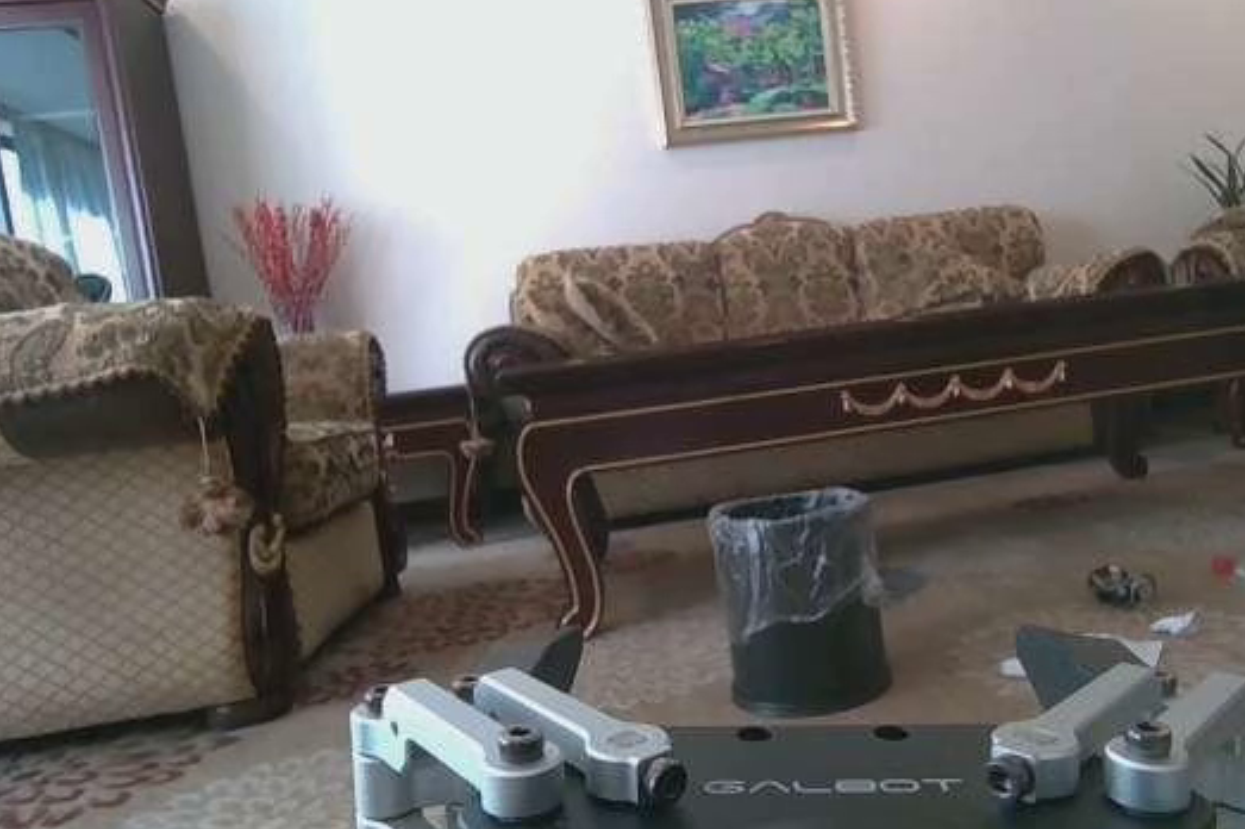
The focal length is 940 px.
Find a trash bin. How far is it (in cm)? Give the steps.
Position in the image: (793, 558)
Endpoints: (730, 614), (878, 594)
Apparent size = sqrt((878 - 730)^2 + (614 - 594)^2) = 149 px
Real size: about 19.7 cm
Depth = focal length * real size / apparent size = 940 * 19.7 / 149 = 124.3 cm
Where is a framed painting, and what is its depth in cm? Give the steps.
Position in the image: (753, 48)
Endpoints: (657, 64), (849, 46)
Apparent size = sqrt((849 - 657)^2 + (64 - 46)^2) = 193 px
Real size: about 77.7 cm
Depth = focal length * real size / apparent size = 940 * 77.7 / 193 = 378.4 cm
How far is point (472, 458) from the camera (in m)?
2.844
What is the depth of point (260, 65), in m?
3.463
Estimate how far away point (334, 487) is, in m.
1.769
